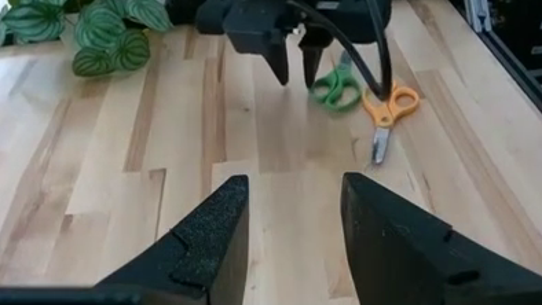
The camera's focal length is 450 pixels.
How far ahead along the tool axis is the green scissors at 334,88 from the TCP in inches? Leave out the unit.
14.3
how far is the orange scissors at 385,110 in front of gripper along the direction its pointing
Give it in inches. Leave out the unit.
12.7
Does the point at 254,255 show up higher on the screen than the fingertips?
no
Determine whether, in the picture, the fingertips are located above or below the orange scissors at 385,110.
below
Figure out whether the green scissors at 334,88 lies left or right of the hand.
right
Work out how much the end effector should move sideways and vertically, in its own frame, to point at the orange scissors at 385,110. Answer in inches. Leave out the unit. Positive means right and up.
(+4.7, -3.7)
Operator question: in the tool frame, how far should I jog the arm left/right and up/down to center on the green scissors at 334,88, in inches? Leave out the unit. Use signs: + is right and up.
(+3.0, -3.3)
